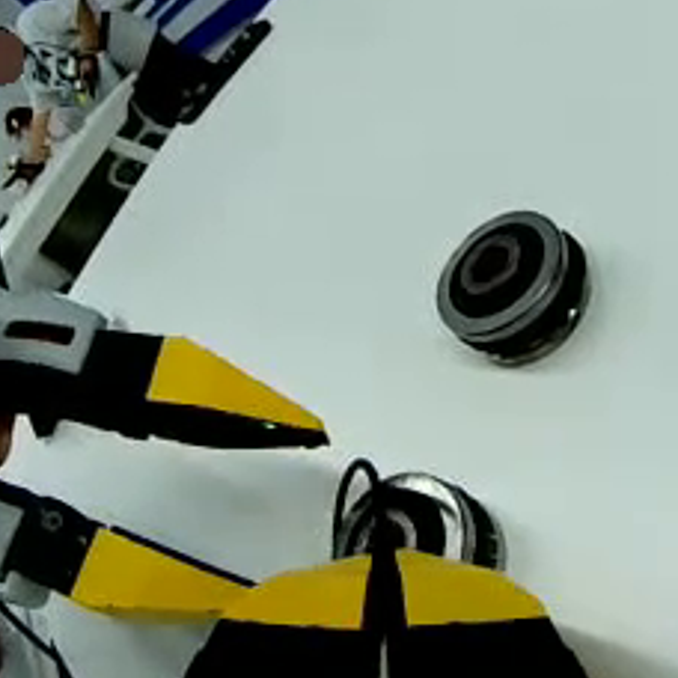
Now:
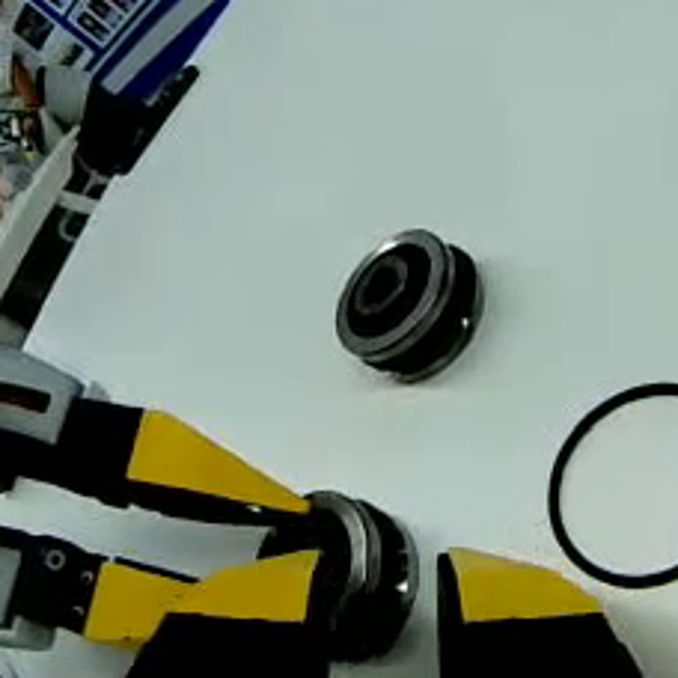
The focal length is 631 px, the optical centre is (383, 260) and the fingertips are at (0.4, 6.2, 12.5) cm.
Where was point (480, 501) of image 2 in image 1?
[580, 492]
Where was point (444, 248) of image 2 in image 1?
[558, 233]
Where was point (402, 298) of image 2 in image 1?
[513, 281]
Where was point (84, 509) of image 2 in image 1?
[97, 461]
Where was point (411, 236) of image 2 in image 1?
[522, 217]
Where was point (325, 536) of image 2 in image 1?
[405, 517]
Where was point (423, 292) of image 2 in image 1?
[536, 277]
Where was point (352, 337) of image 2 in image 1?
[455, 315]
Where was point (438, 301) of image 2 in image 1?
[551, 288]
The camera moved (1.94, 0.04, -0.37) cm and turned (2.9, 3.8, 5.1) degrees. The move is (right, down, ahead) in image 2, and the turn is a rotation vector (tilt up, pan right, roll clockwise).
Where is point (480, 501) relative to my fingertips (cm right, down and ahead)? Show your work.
Same point in image 1: (580, 492)
Lens distortion: too large to triangulate
Estimated depth ≈ 14.0 cm
Right of the camera ≈ 2.3 cm
Down from the camera ≈ 5.7 cm
Offset = (right, down, depth) − fingertips = (2.3, 5.7, 14.0) − (0.4, 6.2, 12.5) = (1.9, -0.5, 1.5) cm
Would closing now pinch that exact spot? maybe
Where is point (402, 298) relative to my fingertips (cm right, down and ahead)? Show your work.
Same point in image 1: (513, 281)
Lens distortion: small
With the camera's turn undone = (513, 281) rotated by (-2.9, -3.8, -5.1) degrees = (473, 303)
Shift in x = 473 − 402 = 71 px
Pixels from centre = 473 − 383 = 90 px
Depth = (focal length × move right − pixels from centre × move ahead) / shift = (631 × 1.94 − 90 × (-0.37)) / 71 = (1224.14 − (-33.3)) / 71 = 1257.44 / 71 = 17.7 cm
Right of the camera = (x − centre x) × depth / focal length = (402 − 383) × 17.7 / 631 = 0.5 cm
Down from the camera = (y − centre y) × depth / focal length = (298 − 260) × 17.7 / 631 = 1.1 cm
Offset = (right, down, depth) − fingertips = (0.5, 1.1, 17.7) − (0.4, 6.2, 12.5) = (0.1, -5.1, 5.2) cm
Would closing now pinch that exact spot? no
